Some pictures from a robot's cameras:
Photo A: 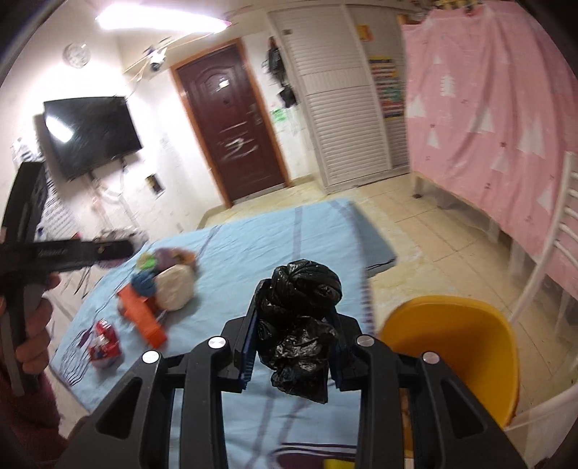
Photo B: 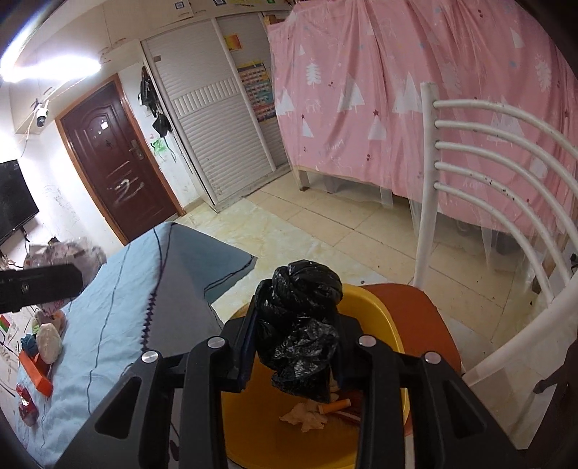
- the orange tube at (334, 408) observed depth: 0.30m
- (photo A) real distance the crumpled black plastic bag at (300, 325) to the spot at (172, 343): 0.18m
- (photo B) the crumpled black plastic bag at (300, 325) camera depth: 0.09m
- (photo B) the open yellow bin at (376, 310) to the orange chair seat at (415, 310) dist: 0.26m
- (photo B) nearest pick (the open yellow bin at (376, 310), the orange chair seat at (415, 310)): the open yellow bin
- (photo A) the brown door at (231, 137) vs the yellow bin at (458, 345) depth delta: 2.06m
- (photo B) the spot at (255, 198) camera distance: 2.14m
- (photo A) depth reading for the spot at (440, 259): 1.08m
